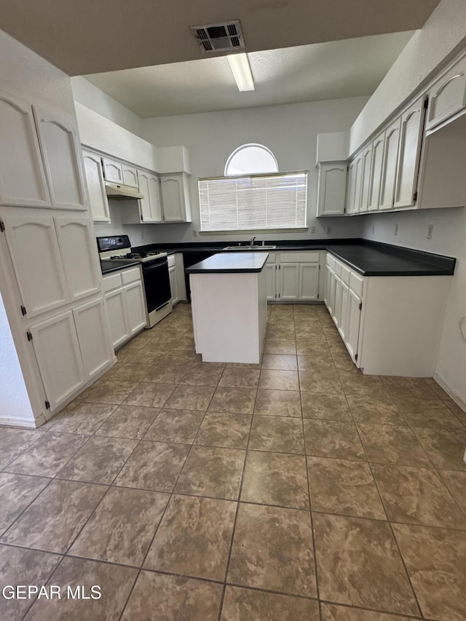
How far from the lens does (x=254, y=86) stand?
12.8 feet

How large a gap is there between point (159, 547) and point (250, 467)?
22.9 inches

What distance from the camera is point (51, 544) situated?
4.17 ft

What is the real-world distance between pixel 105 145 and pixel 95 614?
154 inches

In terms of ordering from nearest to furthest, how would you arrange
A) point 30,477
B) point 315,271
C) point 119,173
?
point 30,477 < point 119,173 < point 315,271

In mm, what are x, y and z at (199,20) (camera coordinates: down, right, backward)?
(-1790, -205, -1799)

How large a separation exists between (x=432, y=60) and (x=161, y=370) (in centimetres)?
306

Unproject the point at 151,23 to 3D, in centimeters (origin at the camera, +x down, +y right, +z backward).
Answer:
(-178, -50, -181)

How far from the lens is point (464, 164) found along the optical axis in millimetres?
2045

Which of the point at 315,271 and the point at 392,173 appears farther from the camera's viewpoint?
the point at 315,271

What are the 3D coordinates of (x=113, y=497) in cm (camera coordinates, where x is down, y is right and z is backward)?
(95, -61, -148)

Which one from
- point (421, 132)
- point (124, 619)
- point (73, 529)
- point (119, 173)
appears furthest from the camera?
point (119, 173)

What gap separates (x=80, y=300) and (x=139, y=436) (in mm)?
1234

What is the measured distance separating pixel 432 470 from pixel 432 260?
1686 mm

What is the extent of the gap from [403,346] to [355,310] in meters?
0.48

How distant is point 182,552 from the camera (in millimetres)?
1210

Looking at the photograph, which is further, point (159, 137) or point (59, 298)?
point (159, 137)

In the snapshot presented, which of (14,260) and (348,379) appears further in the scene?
(348,379)

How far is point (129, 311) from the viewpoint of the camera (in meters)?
3.47

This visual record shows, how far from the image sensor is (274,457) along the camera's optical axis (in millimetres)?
1681

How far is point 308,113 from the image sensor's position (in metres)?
4.54

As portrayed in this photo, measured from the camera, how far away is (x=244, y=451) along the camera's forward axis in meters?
1.74

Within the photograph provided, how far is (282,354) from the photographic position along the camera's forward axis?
9.82 feet
